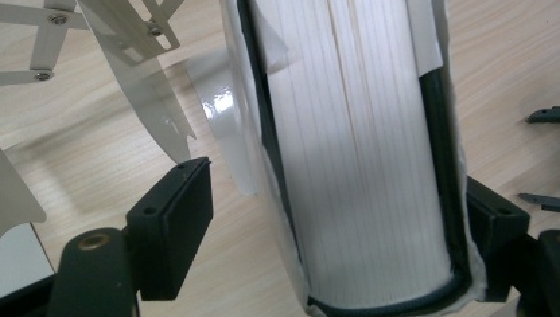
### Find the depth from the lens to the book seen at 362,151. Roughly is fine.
3 inches.

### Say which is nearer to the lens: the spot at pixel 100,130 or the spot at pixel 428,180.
The spot at pixel 428,180.

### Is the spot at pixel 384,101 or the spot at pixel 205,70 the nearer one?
The spot at pixel 384,101.

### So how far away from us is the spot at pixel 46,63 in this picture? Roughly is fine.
7 inches.

